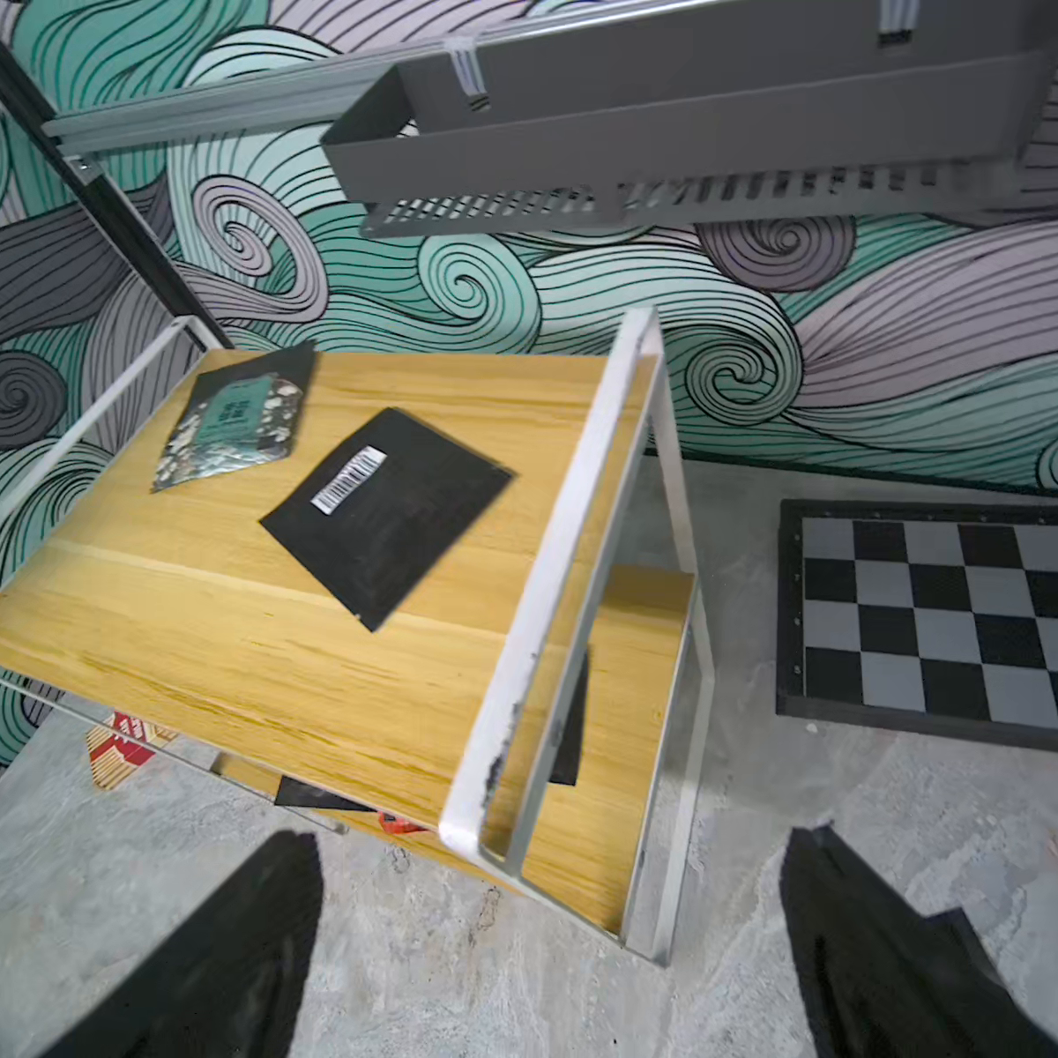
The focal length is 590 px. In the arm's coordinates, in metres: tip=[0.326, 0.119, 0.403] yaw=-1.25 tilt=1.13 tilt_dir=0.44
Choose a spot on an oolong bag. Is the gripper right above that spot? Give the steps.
Oolong bag: at (238, 420)
Spot straight below the gripper: (687, 976)
Error right in the image ≈ -0.184 m
Error up in the image ≈ 0.211 m
Image right, in the arm's axes = (cos(yaw), sin(yaw)) = (cos(-1.25), sin(-1.25)) = (0.315, -0.949)
Image up, in the arm's axes = (-sin(yaw), cos(yaw)) = (0.949, 0.315)
Move = error right * image right + error up * image up = -0.184 * (0.315, -0.949) + 0.211 * (0.949, 0.315) = (0.142, 0.241) m
Target = tip + move = (0.326, 0.119) + (0.142, 0.241) = (0.468, 0.360) m
Distance to move = sqrt(0.142^2 + 0.241^2) = 0.280 m
Lined up (within 0.02 m)? 0.280 >= 0.02, so no
